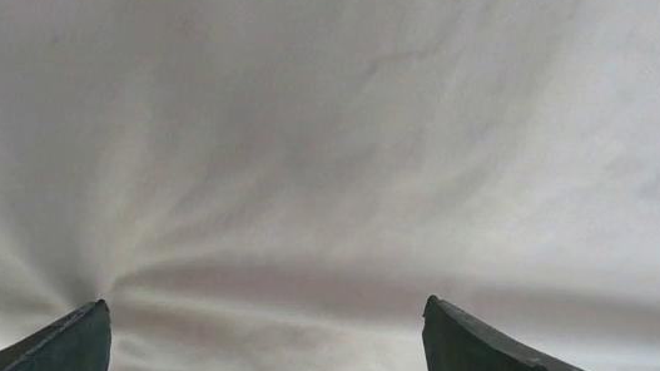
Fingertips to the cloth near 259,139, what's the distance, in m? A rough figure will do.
0.05 m
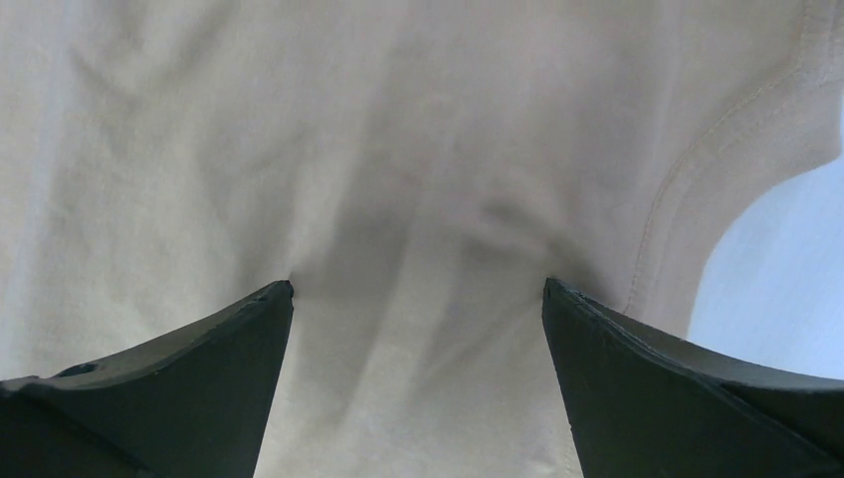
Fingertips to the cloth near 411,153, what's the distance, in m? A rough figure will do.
0.05 m
